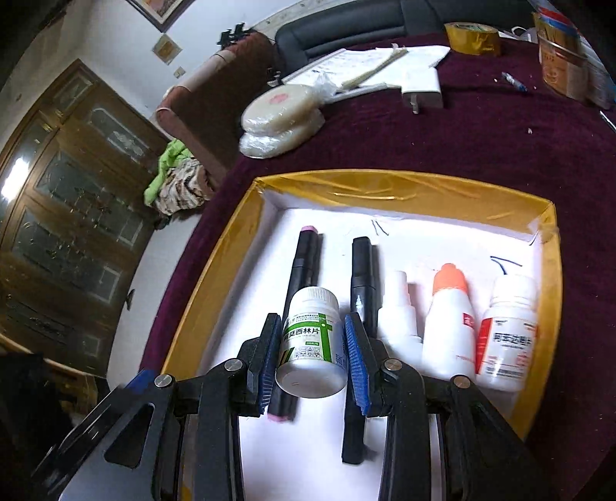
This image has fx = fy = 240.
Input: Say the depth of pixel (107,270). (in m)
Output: Approximately 1.982 m.
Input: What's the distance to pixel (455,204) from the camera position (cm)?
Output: Approximately 12.3 cm.
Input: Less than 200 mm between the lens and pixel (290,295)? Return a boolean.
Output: true
